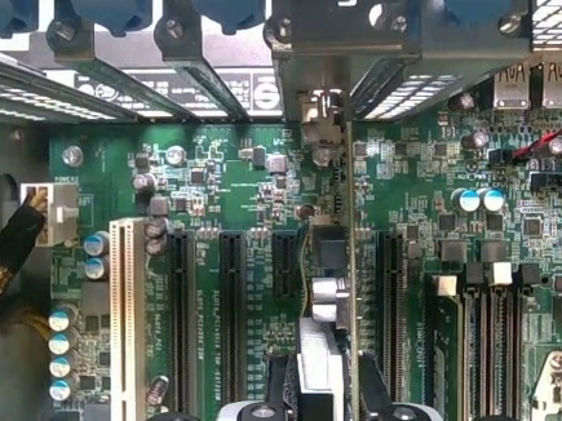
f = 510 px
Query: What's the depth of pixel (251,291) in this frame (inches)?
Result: 8.1
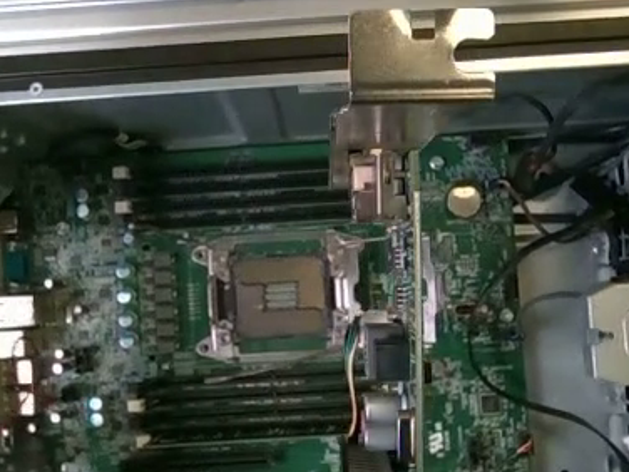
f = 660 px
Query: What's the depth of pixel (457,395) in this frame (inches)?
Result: 15.4
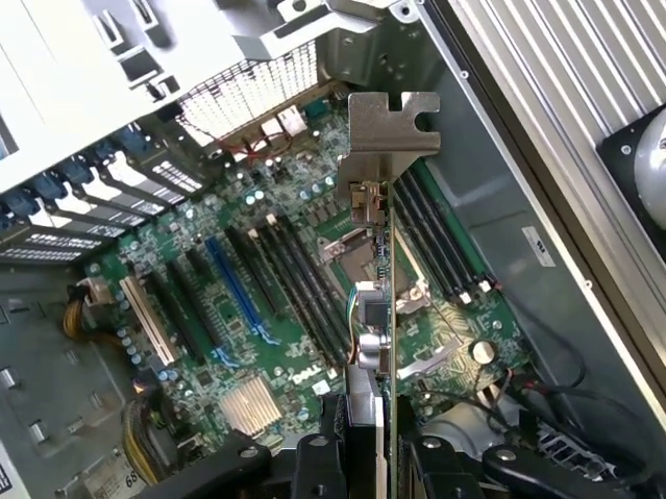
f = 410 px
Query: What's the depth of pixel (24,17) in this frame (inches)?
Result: 16.1
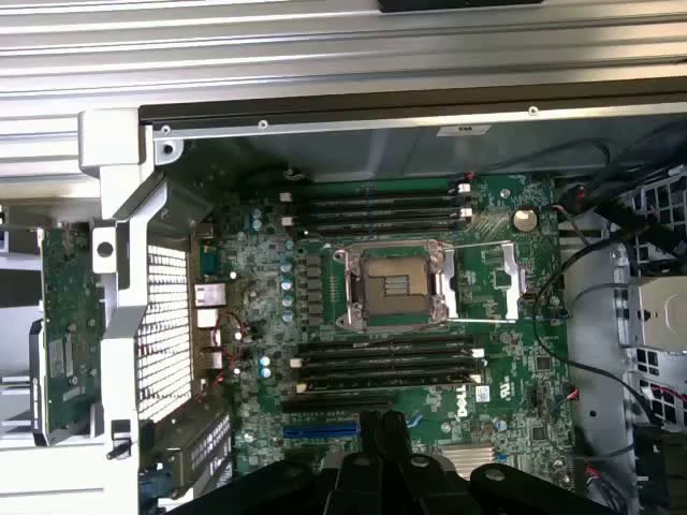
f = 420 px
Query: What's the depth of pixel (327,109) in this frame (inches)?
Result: 8.4
